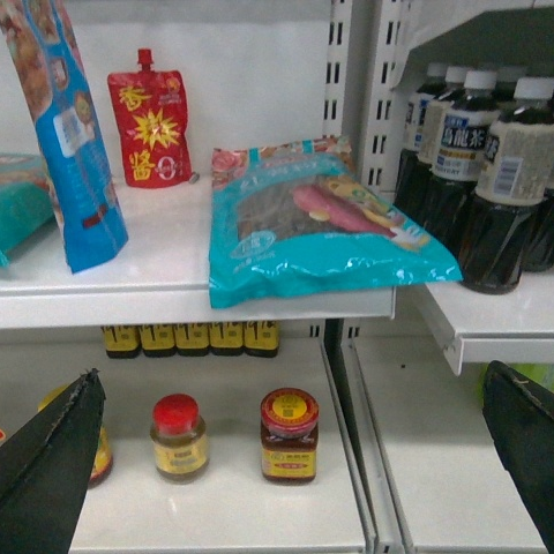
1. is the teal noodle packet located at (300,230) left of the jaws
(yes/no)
No
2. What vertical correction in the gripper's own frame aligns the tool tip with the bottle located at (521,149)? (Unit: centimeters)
Down by 3 centimeters
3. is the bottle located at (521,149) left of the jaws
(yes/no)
No
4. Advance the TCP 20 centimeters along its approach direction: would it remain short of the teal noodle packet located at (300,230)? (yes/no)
Yes
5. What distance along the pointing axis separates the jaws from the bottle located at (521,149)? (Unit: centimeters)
35 centimeters
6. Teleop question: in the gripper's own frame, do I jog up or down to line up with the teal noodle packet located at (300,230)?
Down
